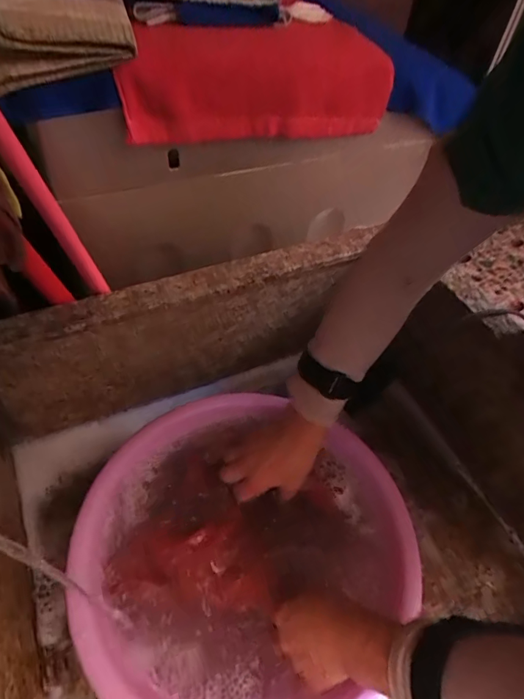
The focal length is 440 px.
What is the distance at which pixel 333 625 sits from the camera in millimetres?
368

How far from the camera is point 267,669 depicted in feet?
1.346

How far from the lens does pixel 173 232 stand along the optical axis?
1.844ft

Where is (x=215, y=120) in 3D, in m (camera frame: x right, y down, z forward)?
(-0.049, -0.244, 0.474)

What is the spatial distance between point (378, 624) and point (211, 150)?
483 millimetres

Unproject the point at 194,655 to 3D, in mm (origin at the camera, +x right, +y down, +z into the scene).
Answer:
(-63, 287, 417)

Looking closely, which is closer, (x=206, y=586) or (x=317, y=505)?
(x=206, y=586)

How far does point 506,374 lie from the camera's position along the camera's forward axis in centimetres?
51.1

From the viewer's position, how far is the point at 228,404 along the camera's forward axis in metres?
0.549

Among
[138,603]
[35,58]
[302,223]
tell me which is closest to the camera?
[35,58]

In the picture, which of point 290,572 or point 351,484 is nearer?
point 290,572

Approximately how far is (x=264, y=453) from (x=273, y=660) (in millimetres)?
189

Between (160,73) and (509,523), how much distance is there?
2.168 feet

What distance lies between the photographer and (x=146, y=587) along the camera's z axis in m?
0.438

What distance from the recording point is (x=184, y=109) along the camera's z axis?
0.449 meters

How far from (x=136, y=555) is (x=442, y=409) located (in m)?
0.454

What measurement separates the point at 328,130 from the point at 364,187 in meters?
0.121

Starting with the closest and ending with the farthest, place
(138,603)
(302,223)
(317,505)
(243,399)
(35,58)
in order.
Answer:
(35,58) < (138,603) < (317,505) < (243,399) < (302,223)

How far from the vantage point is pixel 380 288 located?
39.1 cm

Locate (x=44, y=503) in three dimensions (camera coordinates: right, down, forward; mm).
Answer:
(-264, 187, 539)

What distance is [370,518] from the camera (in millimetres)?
492

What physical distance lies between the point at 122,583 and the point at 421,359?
480mm

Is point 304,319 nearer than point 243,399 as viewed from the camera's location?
No
